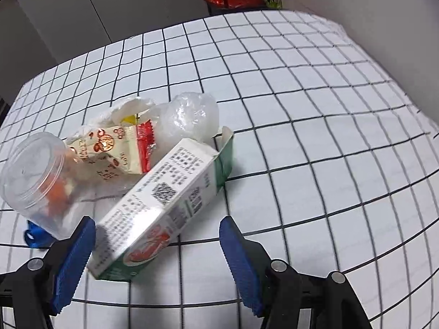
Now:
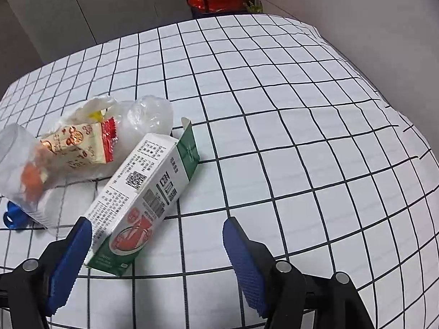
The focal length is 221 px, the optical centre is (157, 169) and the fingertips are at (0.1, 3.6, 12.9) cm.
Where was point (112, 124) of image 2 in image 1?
[149, 128]
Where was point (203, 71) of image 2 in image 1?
[240, 70]
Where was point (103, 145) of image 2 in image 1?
[139, 152]
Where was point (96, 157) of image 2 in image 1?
[130, 167]
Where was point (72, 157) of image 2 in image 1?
[101, 166]
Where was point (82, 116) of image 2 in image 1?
[117, 118]
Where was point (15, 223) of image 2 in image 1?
[38, 242]
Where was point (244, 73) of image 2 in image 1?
[284, 74]
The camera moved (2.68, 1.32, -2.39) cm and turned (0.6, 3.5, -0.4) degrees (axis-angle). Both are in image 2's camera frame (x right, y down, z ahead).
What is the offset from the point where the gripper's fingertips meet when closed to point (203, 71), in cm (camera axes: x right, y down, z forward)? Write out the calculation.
Match in image 1: (240, 70)
Lens distortion: too large to triangulate
Depth by eye ≈ 27.0 cm
Right of the camera ≈ 6.1 cm
Down from the camera ≈ -13.2 cm
From the fingertips = (right, down, depth) - fingertips = (6.1, -13.2, 27.0) - (0.1, 3.6, 12.9) = (6.0, -16.8, 14.1) cm
Between the fingers? no
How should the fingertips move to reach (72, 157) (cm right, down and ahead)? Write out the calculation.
Match in image 1: (101, 166)
Lens distortion: too large to triangulate
Depth by eye ≈ 17.4 cm
Right of the camera ≈ -7.0 cm
Down from the camera ≈ -1.0 cm
From the fingertips = (right, down, depth) - fingertips = (-7.0, -1.0, 17.4) - (0.1, 3.6, 12.9) = (-7.1, -4.6, 4.5) cm
Between the fingers? no
